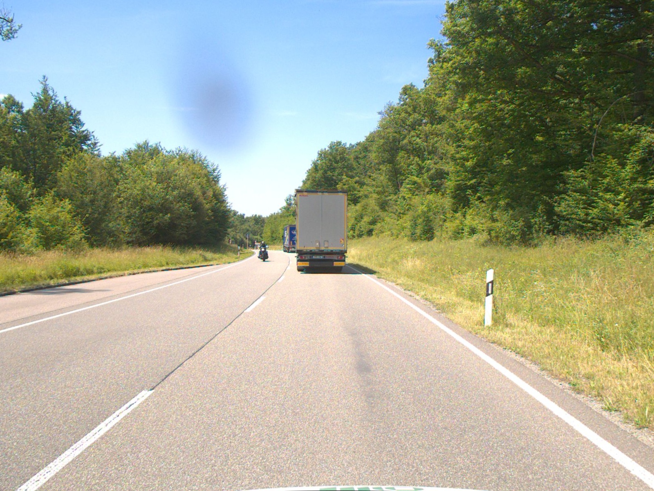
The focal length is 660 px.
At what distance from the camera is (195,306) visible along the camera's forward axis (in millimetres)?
16045

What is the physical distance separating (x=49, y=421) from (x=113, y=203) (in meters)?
49.4

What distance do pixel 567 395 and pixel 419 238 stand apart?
172ft

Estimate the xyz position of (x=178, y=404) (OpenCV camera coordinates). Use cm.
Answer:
(-142, 144, 632)

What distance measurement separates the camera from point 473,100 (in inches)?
1381

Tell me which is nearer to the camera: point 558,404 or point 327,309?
point 558,404

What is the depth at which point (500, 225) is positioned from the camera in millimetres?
32583

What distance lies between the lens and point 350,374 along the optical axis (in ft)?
25.3

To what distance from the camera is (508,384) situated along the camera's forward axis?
728 cm

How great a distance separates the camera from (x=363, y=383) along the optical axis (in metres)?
7.31

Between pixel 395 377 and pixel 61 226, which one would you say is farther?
pixel 61 226

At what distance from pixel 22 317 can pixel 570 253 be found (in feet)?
59.3

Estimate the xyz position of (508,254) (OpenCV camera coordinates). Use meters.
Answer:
(8.39, 0.40, 30.39)

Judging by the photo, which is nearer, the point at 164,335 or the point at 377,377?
the point at 377,377

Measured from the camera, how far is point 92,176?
4729 centimetres

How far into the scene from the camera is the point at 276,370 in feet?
26.3

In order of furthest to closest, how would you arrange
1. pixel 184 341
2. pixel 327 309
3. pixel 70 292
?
pixel 70 292
pixel 327 309
pixel 184 341

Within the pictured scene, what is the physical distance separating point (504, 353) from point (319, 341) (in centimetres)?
282

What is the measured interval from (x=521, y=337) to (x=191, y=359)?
17.3 ft

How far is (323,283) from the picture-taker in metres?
25.0

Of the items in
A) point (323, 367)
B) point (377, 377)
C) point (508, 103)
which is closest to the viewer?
point (377, 377)

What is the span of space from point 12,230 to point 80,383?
1206 inches

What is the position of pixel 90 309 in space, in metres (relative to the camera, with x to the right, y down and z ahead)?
(-5.48, 1.41, 15.39)
